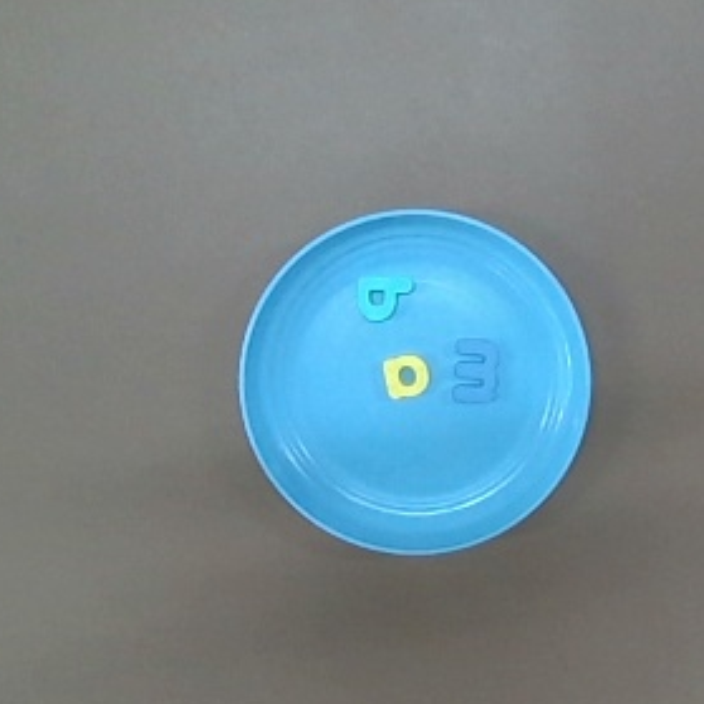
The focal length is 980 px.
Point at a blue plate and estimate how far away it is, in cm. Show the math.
Pixel: (415, 372)
Opposite edges: (240, 382), (589, 382)
Apparent span = 589 - 240 = 349 px
Physical span ~ 19.6 cm
Distance = focal length * physical span / apparent span = 980 * 19.6 / 349 = 55.0 cm
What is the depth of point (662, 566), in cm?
59.9
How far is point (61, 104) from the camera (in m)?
0.538
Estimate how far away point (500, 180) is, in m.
0.553
